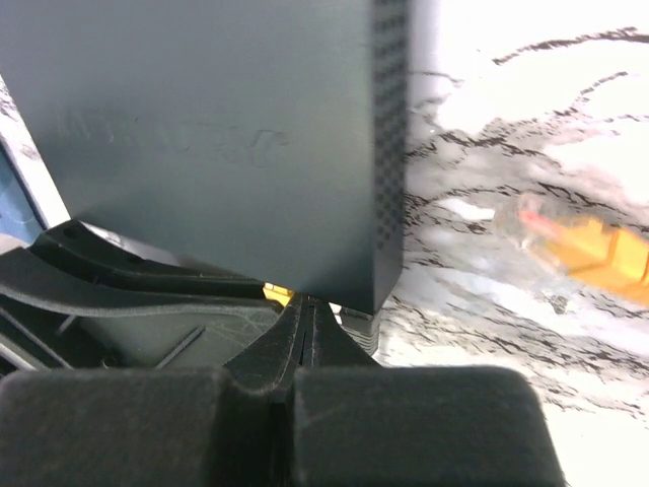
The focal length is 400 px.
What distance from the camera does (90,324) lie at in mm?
164

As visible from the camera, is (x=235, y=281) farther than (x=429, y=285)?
Yes

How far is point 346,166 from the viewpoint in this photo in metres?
0.099

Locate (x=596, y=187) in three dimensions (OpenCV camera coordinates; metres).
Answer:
(0.066, -0.014, 0.096)

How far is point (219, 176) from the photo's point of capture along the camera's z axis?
124mm

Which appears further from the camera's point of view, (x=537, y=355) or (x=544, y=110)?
(x=537, y=355)

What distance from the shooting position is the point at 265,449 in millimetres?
55

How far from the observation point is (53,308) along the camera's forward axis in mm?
151

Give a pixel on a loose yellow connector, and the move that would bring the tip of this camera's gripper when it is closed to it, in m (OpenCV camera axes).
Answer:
(593,254), offset (0.069, -0.018, -0.056)

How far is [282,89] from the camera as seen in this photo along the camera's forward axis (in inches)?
3.78

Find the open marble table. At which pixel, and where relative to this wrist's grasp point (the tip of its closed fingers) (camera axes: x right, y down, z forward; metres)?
(487, 61), offset (0.044, -0.063, -0.056)

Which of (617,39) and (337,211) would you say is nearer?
(617,39)

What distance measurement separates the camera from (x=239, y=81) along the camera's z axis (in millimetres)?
101

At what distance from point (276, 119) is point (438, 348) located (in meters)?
0.103

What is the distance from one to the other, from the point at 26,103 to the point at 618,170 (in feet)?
0.666

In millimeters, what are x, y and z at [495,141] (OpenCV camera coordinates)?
(43, -27, 102)

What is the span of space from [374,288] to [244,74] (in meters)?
0.068

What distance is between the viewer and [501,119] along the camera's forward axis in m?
0.098

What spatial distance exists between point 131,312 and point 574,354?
0.513ft
